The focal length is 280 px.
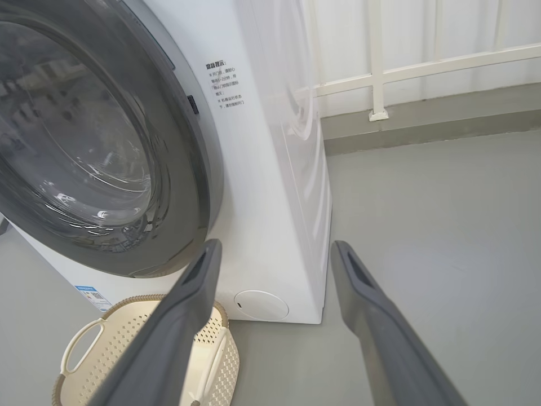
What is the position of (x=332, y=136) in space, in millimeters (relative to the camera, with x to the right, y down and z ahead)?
(248, -266, 1134)

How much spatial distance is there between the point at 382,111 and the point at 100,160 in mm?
1039

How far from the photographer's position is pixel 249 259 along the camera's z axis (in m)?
0.45

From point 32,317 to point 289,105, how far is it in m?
1.00

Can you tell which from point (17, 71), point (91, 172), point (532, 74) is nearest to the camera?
point (17, 71)

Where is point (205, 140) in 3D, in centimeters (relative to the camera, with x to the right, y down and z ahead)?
(-7.4, -7.0, 32.1)

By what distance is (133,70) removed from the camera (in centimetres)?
27.6

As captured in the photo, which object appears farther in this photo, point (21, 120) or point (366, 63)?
point (366, 63)

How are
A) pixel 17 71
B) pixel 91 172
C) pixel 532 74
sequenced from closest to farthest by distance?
1. pixel 17 71
2. pixel 91 172
3. pixel 532 74

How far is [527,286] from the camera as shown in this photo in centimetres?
50.8

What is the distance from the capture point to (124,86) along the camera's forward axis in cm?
29.2

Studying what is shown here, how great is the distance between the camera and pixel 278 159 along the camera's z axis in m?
0.34

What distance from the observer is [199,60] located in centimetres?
28.9

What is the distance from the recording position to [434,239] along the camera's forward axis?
2.181ft

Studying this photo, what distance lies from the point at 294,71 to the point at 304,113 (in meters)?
0.08

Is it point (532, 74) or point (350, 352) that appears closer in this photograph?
point (350, 352)

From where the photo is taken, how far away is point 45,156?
18.46 inches

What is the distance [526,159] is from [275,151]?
2.951ft

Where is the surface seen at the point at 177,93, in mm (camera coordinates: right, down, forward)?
(-92, -107, 279)

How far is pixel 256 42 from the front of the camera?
0.30m

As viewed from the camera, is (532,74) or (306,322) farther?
(532,74)

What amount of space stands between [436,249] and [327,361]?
36.8 centimetres

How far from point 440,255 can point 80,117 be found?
0.74 metres
